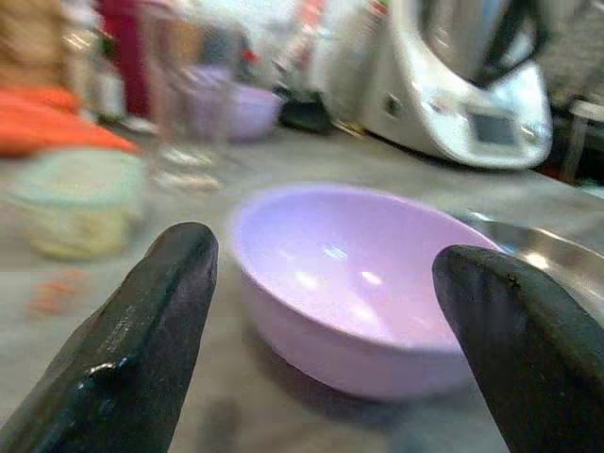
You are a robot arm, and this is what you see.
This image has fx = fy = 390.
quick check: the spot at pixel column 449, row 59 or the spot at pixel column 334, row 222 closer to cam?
The spot at pixel column 334, row 222 is in front.
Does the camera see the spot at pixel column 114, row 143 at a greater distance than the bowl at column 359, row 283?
Yes.
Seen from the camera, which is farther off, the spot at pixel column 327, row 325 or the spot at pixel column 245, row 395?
I think the spot at pixel column 245, row 395.
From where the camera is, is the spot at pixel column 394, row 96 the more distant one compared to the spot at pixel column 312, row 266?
Yes.
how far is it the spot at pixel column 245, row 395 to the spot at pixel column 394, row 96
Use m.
Approximately 0.559m.
